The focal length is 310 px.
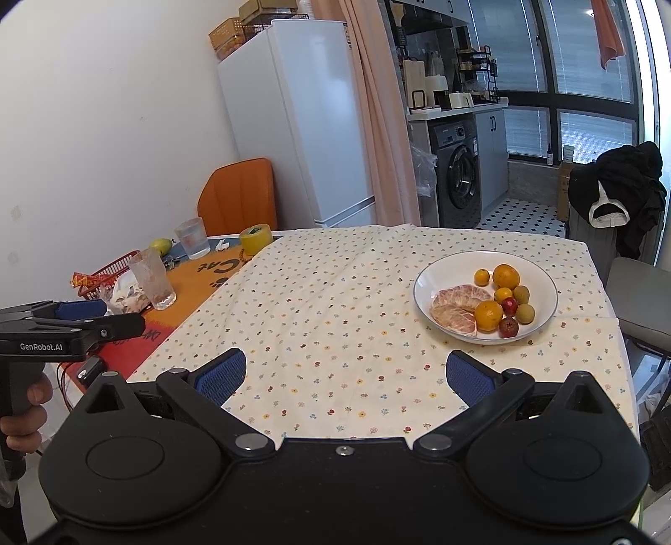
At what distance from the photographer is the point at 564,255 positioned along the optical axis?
1.591ft

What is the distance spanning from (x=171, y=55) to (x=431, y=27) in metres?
1.871

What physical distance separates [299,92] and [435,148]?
0.941 meters

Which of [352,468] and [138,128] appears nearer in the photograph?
[352,468]

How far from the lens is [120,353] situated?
0.504 metres

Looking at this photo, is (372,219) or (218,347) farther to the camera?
(372,219)

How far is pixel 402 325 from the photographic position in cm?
43.3

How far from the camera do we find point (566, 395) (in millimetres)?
64

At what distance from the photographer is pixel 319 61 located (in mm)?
1046

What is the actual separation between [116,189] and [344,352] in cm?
132.3

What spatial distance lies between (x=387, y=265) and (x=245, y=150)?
1.163 m

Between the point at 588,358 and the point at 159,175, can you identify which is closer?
the point at 588,358

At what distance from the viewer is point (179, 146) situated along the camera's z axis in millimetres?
1254

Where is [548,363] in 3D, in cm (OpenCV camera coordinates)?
(24.5, 10.4, 30.7)

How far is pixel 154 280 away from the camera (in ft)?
1.944

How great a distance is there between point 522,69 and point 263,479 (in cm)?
311.5

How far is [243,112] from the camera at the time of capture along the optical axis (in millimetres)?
1262

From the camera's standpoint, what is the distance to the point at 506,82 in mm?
2160

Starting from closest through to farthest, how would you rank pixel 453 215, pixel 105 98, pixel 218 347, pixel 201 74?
pixel 218 347, pixel 105 98, pixel 201 74, pixel 453 215

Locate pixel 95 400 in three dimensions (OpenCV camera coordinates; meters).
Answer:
(-0.070, 0.035, 0.062)

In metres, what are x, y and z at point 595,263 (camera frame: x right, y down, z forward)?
(1.060, -0.059, 1.008)

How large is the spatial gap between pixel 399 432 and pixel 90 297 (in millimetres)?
795

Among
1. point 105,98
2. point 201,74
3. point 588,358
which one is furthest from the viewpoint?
point 201,74
